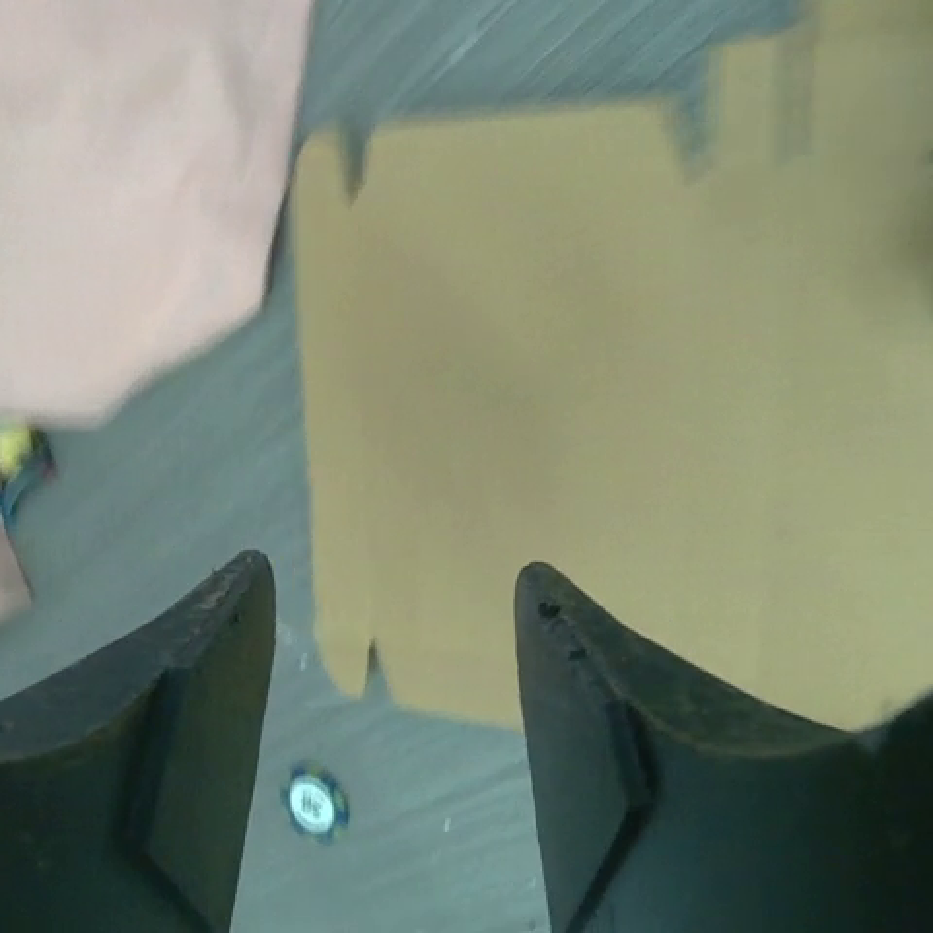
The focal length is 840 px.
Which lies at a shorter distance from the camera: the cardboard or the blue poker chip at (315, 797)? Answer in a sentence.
In the comparison between the cardboard and the blue poker chip at (315, 797), the closer to the camera is the cardboard.
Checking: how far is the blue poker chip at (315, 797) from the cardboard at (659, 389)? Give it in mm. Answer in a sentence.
distance from the blue poker chip at (315, 797) to the cardboard at (659, 389) is roughly 264 millimeters
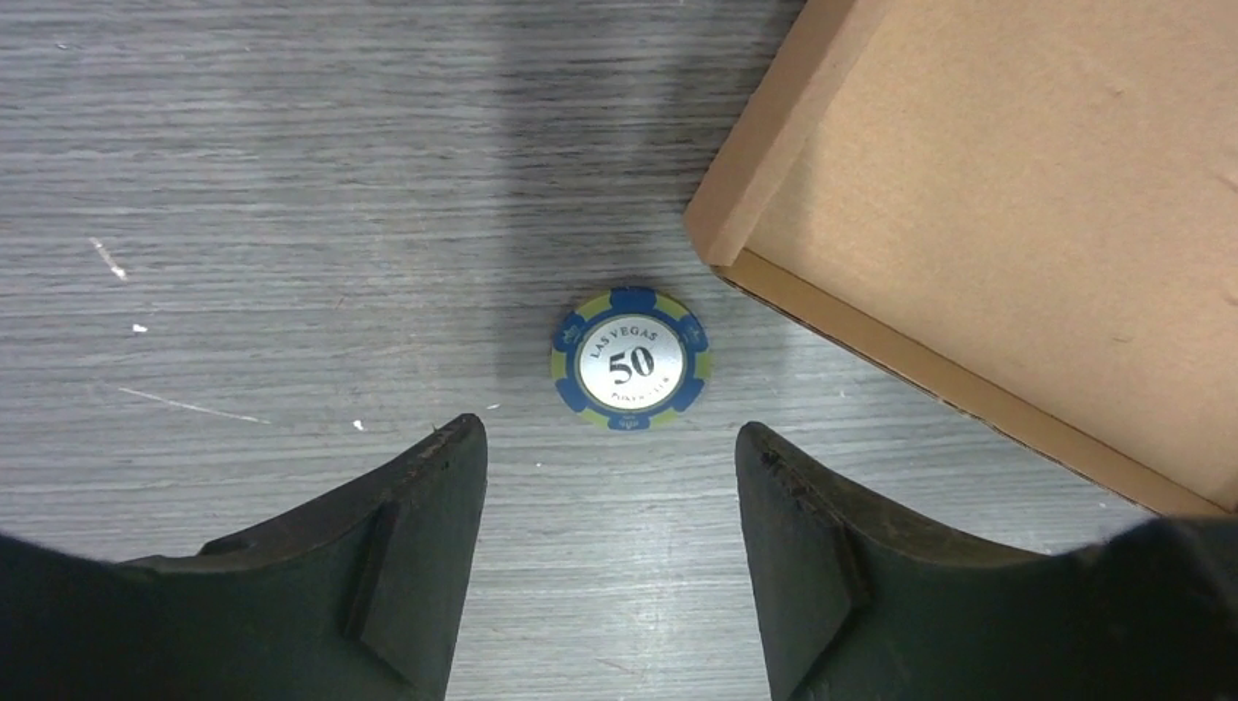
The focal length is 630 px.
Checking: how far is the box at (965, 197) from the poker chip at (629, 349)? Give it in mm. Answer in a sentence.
distance from the box at (965, 197) to the poker chip at (629, 349) is roughly 85 millimeters
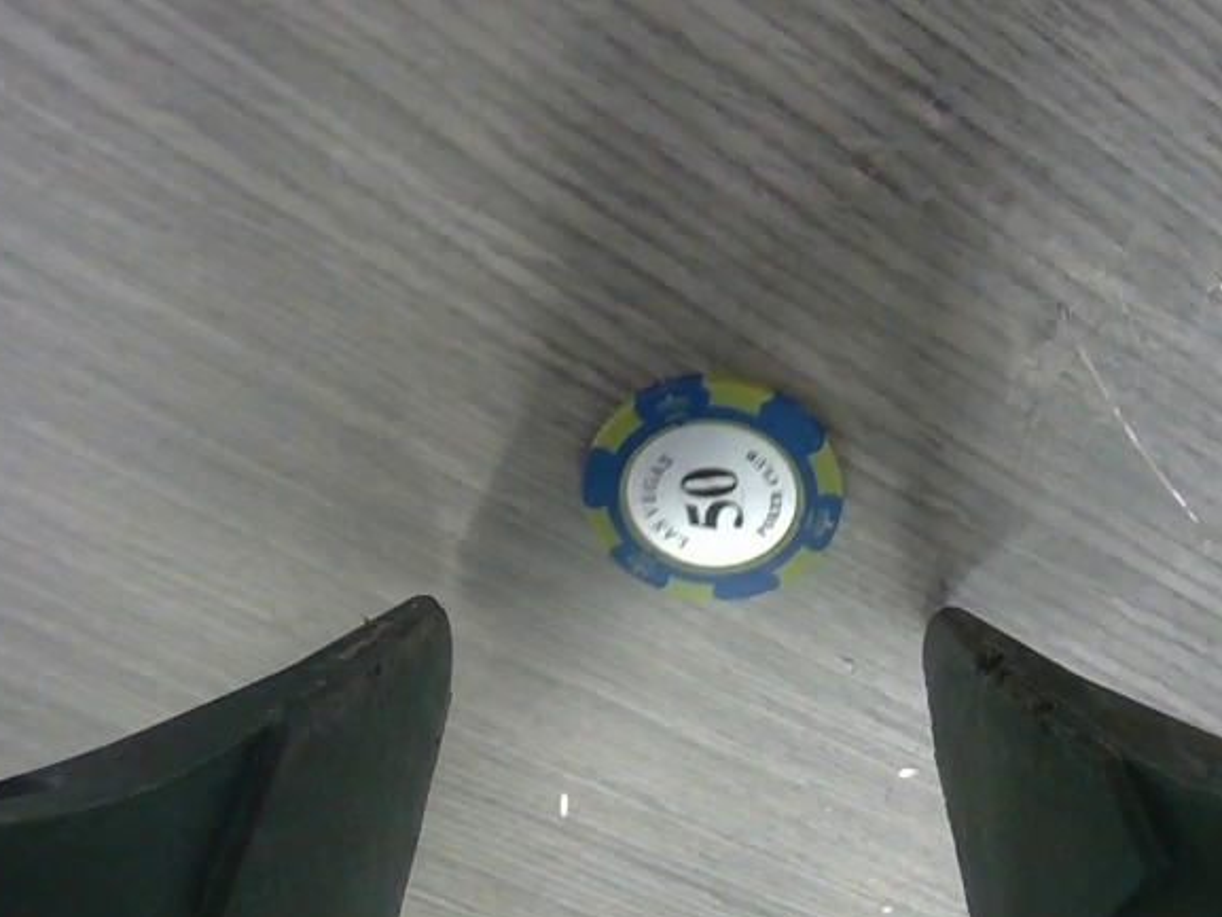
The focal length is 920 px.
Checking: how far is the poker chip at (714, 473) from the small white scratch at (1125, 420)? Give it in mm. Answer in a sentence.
distance from the poker chip at (714, 473) to the small white scratch at (1125, 420) is roughly 60 millimeters
